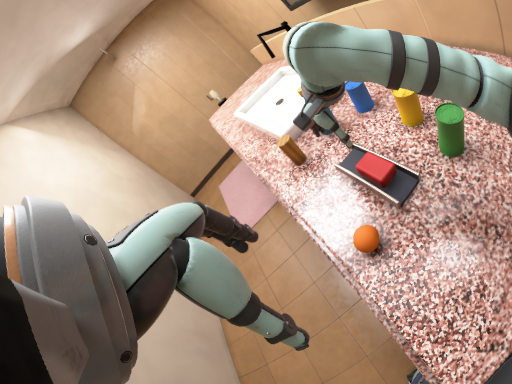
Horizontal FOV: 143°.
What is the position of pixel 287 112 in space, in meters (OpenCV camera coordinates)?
(0.135, -0.341, 0.829)

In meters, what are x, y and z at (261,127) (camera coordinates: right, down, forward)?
(0.023, -0.264, 0.812)

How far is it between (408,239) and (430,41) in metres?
0.30

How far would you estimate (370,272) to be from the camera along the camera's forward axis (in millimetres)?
298

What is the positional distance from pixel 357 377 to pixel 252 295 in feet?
3.98

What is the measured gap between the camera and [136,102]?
7.963 feet

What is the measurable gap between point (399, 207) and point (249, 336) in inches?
57.05

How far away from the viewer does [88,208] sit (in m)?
1.32

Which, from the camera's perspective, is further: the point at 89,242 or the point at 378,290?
the point at 378,290

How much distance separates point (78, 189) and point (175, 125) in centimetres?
179.1

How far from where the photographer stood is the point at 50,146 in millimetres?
1271

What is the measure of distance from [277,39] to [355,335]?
2.00 m

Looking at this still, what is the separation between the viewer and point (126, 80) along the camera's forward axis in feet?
7.28

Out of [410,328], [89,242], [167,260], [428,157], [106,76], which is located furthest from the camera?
[106,76]

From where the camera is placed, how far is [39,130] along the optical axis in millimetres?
1205

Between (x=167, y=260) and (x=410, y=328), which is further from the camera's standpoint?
(x=410, y=328)

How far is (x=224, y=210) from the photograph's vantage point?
249.0cm

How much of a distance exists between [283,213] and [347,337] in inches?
44.77

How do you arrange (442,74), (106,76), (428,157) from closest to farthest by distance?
1. (442,74)
2. (428,157)
3. (106,76)

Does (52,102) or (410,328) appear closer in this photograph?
(410,328)

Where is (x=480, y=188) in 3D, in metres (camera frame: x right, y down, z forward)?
(0.394, -0.006, 0.203)

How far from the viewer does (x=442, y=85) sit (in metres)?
0.13

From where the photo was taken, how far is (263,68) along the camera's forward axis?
1.74 metres
